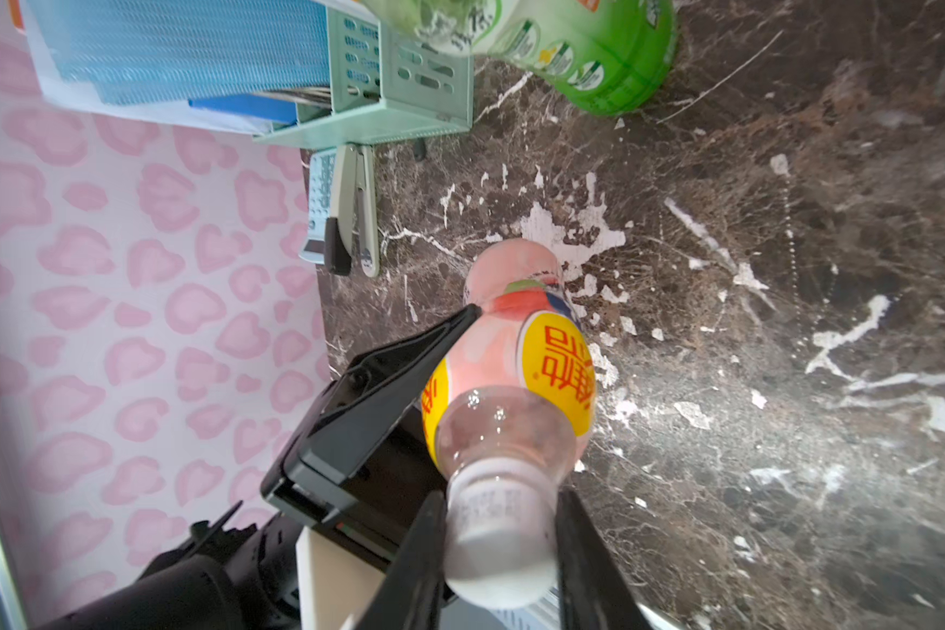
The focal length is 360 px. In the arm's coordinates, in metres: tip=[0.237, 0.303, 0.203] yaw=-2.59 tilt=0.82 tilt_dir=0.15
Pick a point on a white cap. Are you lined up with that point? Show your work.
White cap: at (500, 543)
Where the gripper would land if it went straight down: (501, 514)
Gap right in the picture ≈ 0.008 m
Gap up in the picture ≈ 0.002 m
Picture right, in the arm's axes = (cos(yaw), sin(yaw)) = (cos(-2.59), sin(-2.59)) = (-0.852, -0.524)
Picture up, in the arm's axes = (-sin(yaw), cos(yaw)) = (0.524, -0.852)
Move = gap right * picture right + gap up * picture up = 0.008 * (-0.852, -0.524) + 0.002 * (0.524, -0.852) = (-0.006, -0.006) m
Target = tip + move = (0.237, 0.303) + (-0.006, -0.006) = (0.231, 0.297) m
Distance to move = sqrt((-0.006)^2 + (-0.006)^2) = 0.008 m
Lined up (within 0.02 m)? 0.008 < 0.02, so yes
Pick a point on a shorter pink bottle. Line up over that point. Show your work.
Shorter pink bottle: at (511, 385)
Where the gripper would land if it went straight down: (501, 514)
Gap right in the picture ≈ -0.014 m, after correcting for the viewing angle (in raw pixels, the point is right of the landing spot)
Gap up in the picture ≈ 0.024 m
Picture right, in the arm's axes = (cos(yaw), sin(yaw)) = (cos(-2.59), sin(-2.59)) = (-0.852, -0.524)
Picture up, in the arm's axes = (-sin(yaw), cos(yaw)) = (0.524, -0.852)
Move = gap right * picture right + gap up * picture up = -0.014 * (-0.852, -0.524) + 0.024 * (0.524, -0.852) = (0.025, -0.013) m
Target = tip + move = (0.237, 0.303) + (0.025, -0.013) = (0.262, 0.290) m
Distance to move = sqrt(0.025^2 + (-0.013)^2) = 0.028 m
Lined up before the move (within 0.02 m)? 0.028 >= 0.02, so no
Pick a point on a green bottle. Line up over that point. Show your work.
Green bottle: at (591, 33)
Where the gripper would land if it went straight down: (501, 514)
Gap right in the picture ≈ -0.039 m, after correcting for the viewing angle (in raw pixels, the point is right of the landing spot)
Gap up in the picture ≈ 0.152 m
Picture right, in the arm's axes = (cos(yaw), sin(yaw)) = (cos(-2.59), sin(-2.59)) = (-0.852, -0.524)
Picture up, in the arm's axes = (-sin(yaw), cos(yaw)) = (0.524, -0.852)
Move = gap right * picture right + gap up * picture up = -0.039 * (-0.852, -0.524) + 0.152 * (0.524, -0.852) = (0.113, -0.109) m
Target = tip + move = (0.237, 0.303) + (0.113, -0.109) = (0.350, 0.194) m
Distance to move = sqrt(0.113^2 + (-0.109)^2) = 0.157 m
Lined up before the move (within 0.02 m)? 0.157 >= 0.02, so no
